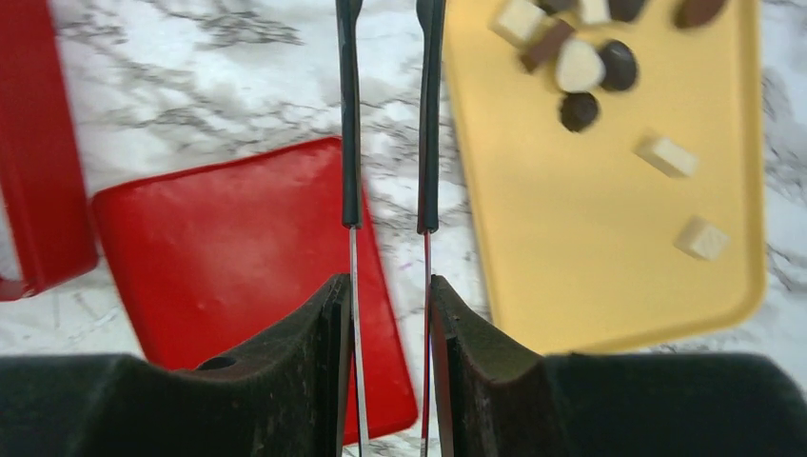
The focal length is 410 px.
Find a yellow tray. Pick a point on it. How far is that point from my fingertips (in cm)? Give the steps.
Where the fingertips would meet: pixel (391, 283), depth ≈ 14.9 cm
Yellow tray: pixel (598, 289), depth ≈ 33.6 cm
Forward = object depth − fingertip depth = 33.6 − 14.9 = 18.7 cm
Right of the fingertips ≈ 16.2 cm
Down from the fingertips ≈ 2.9 cm
Distance = √(forward² + right² + down²) = √(18.7² + 16.2² + 2.9²) = 24.9 cm
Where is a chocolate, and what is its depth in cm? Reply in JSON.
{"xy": [544, 49], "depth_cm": 27.7}
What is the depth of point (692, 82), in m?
0.301
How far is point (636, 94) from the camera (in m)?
0.302
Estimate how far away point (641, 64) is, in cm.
29.7
